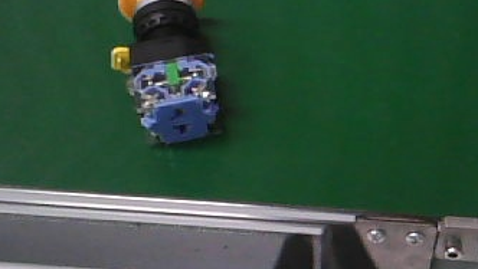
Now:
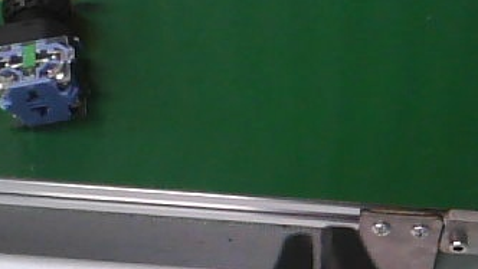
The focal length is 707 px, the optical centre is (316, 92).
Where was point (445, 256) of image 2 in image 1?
[440, 263]
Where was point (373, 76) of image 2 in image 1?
[368, 83]
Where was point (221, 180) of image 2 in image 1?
[216, 187]
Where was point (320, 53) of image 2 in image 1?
[315, 61]
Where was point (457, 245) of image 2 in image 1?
[451, 251]
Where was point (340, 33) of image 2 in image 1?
[335, 41]
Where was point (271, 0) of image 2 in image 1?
[266, 8]
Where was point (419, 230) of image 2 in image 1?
[414, 237]
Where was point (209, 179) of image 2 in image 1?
[204, 186]
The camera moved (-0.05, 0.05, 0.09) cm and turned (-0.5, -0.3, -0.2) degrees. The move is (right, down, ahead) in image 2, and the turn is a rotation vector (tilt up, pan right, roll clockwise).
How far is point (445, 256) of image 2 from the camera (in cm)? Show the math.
In image 1: (440, 263)
Lens distortion: small
Without the rotation = (440, 263) rotated by (0.5, 0.3, 0.2) degrees = (443, 257)
Shift in x = 443 − 445 = -2 px, too small to triangulate
Depth by eye ≈ 34.0 cm
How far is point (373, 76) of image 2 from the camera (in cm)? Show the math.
In image 1: (368, 83)
Lens distortion: small
Without the rotation = (368, 83) rotated by (0.5, 0.3, 0.2) degrees = (372, 77)
Shift in x = 372 − 373 = -1 px, too small to triangulate
Depth by eye ≈ 32.4 cm
